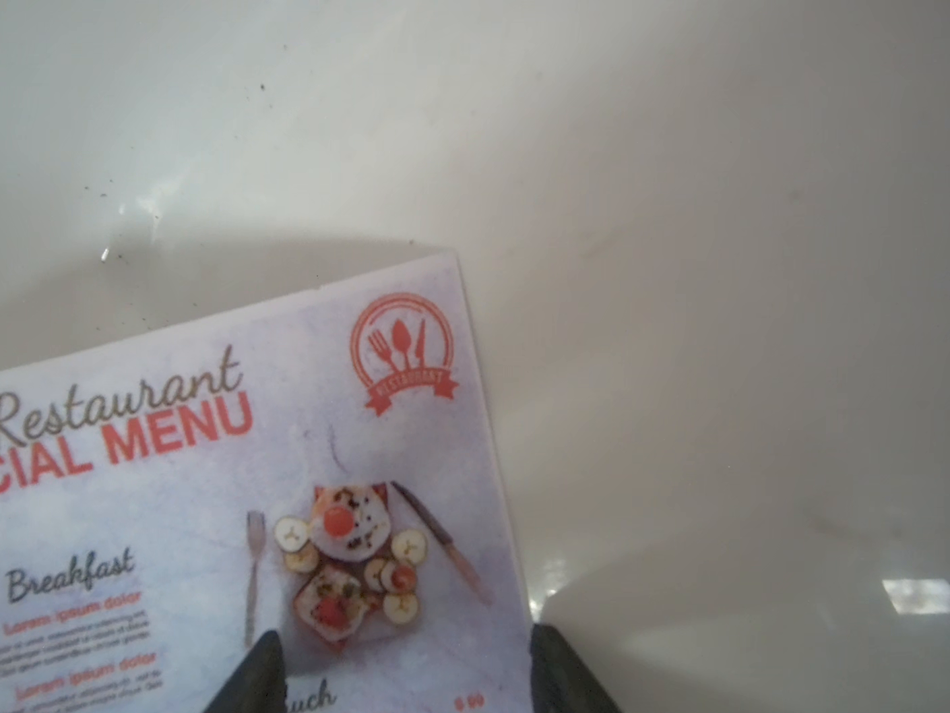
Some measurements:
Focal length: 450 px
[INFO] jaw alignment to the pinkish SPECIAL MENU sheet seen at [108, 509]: Left: 6.2cm / up: 2.8cm
